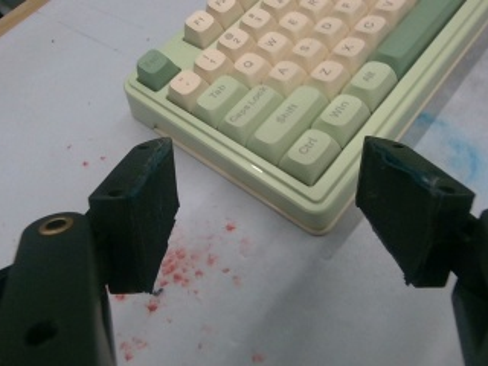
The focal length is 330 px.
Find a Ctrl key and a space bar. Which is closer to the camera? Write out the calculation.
Ctrl key: pixel (156, 67), depth: about 17.8 cm
Space bar: pixel (401, 49), depth: about 15.5 cm
Comparison: 15.5 < 17.8
Closer: space bar
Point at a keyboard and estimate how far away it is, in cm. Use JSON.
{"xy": [284, 78], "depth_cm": 16.0}
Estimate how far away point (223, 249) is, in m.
0.156
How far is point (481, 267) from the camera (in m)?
0.067
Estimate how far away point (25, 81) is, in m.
0.273
